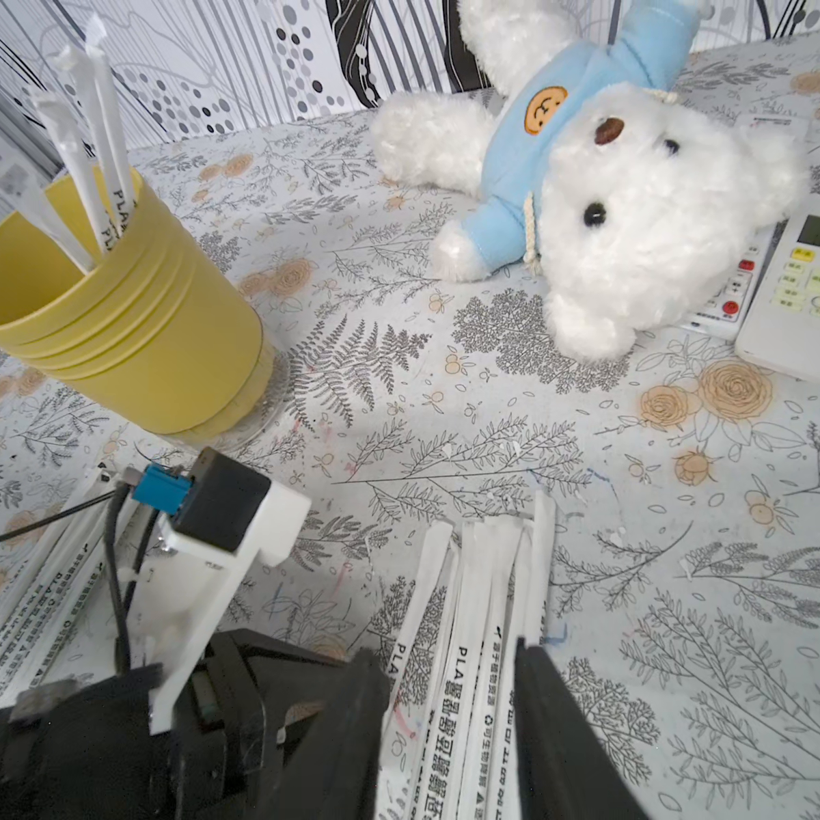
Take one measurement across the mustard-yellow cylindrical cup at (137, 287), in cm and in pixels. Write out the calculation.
Physical span ~ 10.7 cm
Edge pixels: (80, 391), (175, 218)
Apparent span = sqrt((175 - 80)**2 + (391 - 218)**2) = 197 px
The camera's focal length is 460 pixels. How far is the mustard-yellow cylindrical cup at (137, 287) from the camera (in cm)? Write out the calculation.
Depth = focal length * physical span / apparent span = 460 * 10.7 / 197 = 25.0 cm
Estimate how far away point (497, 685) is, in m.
0.233
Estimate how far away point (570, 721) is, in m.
0.072
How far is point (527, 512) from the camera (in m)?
0.275
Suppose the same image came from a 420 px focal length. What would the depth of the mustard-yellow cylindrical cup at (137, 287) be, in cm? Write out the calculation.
Depth = focal length * physical span / apparent span = 420 * 10.7 / 197 = 22.8 cm
